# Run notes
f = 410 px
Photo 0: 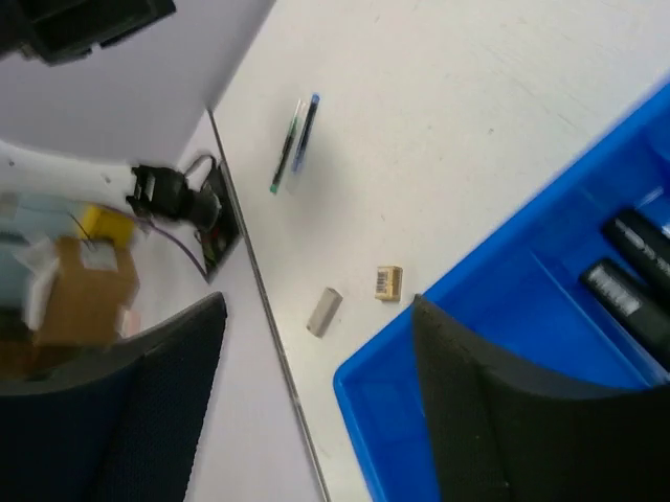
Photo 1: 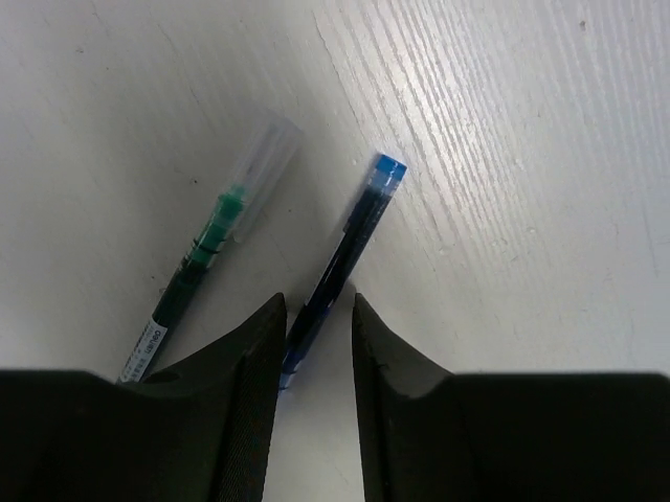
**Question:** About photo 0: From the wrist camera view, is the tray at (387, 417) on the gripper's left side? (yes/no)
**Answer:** No

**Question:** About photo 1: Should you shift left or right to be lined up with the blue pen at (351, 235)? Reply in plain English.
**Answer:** Easy: right.

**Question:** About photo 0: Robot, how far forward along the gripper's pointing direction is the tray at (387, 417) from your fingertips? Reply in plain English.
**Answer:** 23 mm or so.

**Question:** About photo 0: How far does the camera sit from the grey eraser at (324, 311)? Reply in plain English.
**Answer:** About 457 mm.

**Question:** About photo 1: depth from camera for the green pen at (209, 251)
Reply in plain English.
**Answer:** The green pen at (209, 251) sits about 136 mm away.

